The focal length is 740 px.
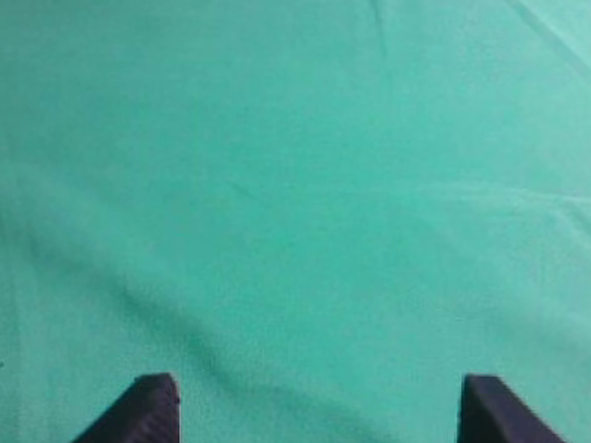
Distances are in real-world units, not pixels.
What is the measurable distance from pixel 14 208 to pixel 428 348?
18.1 cm

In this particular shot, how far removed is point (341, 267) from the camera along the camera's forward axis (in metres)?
0.301

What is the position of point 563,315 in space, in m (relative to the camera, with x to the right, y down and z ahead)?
(0.104, 0.037, 0.287)

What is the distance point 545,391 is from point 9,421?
17.9cm

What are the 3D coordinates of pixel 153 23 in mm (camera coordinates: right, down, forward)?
(-87, -121, 460)

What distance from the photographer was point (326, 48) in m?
0.448

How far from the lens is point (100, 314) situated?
0.273m

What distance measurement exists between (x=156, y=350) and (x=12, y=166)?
0.130m

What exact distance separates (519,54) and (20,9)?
0.306 m

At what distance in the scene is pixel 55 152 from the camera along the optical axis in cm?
34.9

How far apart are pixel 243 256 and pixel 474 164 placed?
0.435ft

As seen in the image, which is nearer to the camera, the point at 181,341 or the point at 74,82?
the point at 181,341

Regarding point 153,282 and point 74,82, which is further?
point 74,82

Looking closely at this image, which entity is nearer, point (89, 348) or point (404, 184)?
point (89, 348)

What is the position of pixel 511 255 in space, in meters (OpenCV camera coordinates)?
(0.092, 0.014, 0.313)

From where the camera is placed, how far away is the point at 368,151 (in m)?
0.368

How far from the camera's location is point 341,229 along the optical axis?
0.320 metres

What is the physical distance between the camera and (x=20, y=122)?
0.366 m

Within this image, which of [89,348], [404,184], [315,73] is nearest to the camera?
[89,348]

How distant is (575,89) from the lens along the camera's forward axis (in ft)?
1.412

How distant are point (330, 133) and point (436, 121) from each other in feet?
0.195

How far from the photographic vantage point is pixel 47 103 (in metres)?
0.381

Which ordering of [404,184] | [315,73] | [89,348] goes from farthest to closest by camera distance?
[315,73], [404,184], [89,348]
